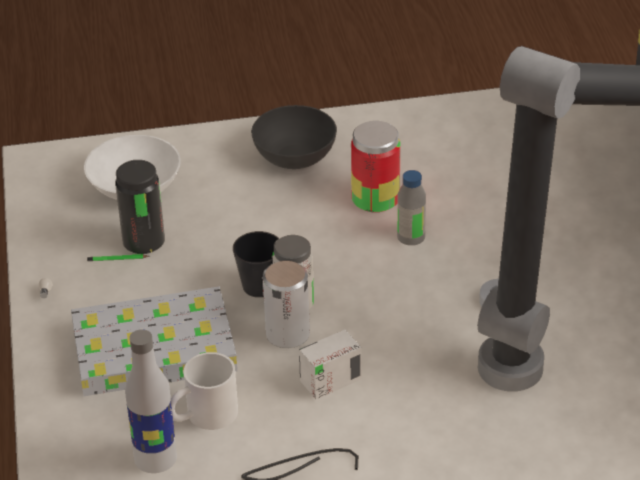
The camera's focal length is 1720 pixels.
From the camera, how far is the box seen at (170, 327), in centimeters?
255 cm or so.
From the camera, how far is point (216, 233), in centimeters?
277 cm or so.
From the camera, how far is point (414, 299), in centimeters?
264 cm or so.
